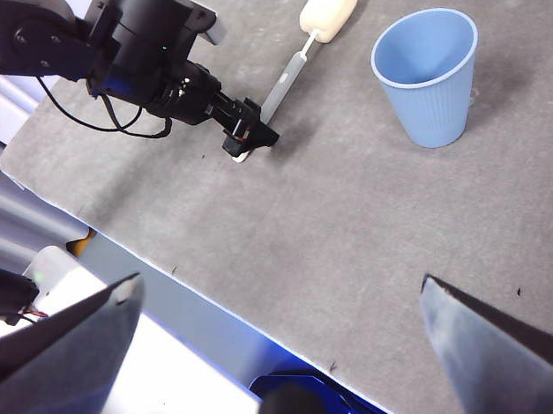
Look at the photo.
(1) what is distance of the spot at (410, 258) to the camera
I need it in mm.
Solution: about 355 millimeters
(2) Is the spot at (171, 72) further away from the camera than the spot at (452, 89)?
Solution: yes
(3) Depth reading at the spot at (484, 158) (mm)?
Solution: about 366 millimeters
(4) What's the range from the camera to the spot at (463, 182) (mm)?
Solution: about 364 millimeters
